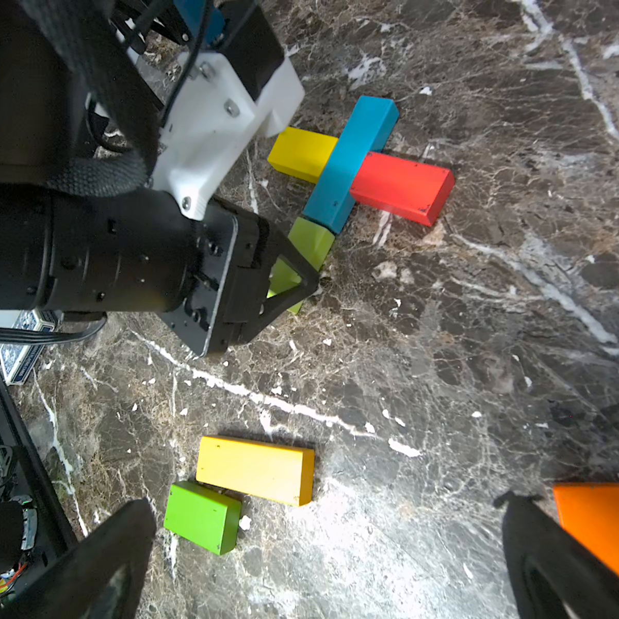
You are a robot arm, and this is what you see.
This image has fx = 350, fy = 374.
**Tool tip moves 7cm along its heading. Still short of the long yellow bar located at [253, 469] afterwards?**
yes

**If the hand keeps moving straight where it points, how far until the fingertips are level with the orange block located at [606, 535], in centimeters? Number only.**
2.6

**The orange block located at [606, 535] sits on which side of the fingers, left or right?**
right

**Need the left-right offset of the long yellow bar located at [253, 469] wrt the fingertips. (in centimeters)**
left: 4.6

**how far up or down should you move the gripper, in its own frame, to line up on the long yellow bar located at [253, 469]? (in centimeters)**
down: 9.8

